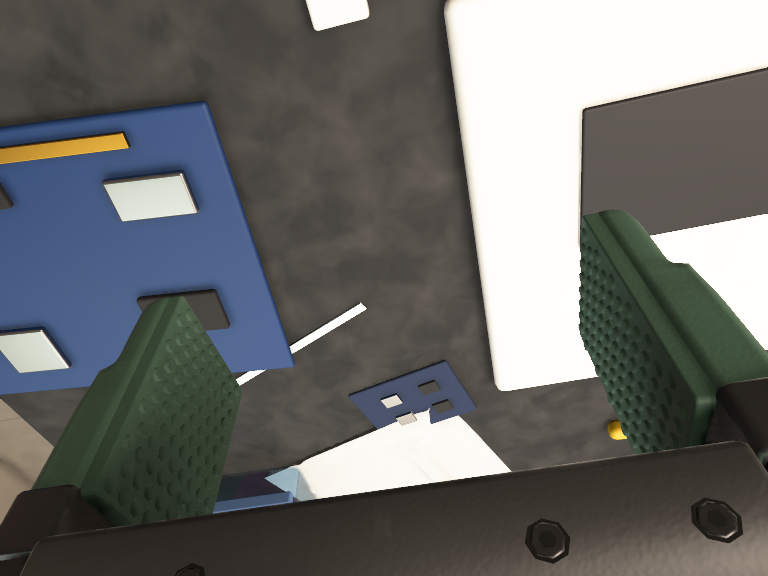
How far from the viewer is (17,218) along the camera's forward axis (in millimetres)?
448

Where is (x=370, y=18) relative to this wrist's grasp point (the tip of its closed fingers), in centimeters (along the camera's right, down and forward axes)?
(-1.1, -19.7, 23.1)

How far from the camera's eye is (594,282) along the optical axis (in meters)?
0.112

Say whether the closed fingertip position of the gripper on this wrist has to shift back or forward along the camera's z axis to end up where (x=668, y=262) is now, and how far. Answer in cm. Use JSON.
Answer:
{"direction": "back", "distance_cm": 3.6}

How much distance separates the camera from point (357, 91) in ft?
1.292

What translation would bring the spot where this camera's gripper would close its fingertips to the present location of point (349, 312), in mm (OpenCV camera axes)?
(-37, 19, 403)

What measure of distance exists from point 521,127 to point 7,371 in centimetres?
59.6

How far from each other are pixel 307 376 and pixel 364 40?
37.2 centimetres

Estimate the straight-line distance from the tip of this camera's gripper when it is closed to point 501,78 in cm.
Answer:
29.7

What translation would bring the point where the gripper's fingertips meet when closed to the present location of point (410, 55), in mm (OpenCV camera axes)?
(18, -179, 247)

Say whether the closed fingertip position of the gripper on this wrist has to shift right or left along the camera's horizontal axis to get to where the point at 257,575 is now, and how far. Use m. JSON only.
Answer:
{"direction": "left", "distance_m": 0.017}

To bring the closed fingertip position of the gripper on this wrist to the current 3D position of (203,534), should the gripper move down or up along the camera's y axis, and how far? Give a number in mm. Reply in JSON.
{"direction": "down", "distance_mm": 25}

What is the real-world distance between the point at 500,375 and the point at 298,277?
25.1 cm

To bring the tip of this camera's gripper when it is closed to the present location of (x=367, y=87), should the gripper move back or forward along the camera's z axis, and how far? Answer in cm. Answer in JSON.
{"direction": "forward", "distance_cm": 26.1}

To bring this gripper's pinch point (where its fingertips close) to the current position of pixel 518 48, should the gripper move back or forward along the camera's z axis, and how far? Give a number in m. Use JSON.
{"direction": "forward", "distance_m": 0.225}

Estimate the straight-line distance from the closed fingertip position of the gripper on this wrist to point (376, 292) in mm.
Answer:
390

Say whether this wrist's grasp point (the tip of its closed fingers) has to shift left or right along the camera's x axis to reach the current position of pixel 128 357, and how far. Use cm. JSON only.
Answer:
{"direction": "left", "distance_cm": 5.6}

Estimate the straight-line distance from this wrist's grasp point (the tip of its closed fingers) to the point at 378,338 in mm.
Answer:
435

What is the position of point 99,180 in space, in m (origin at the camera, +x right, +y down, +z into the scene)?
(-0.237, -0.090, 0.427)

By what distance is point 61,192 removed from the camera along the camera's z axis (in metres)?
0.433
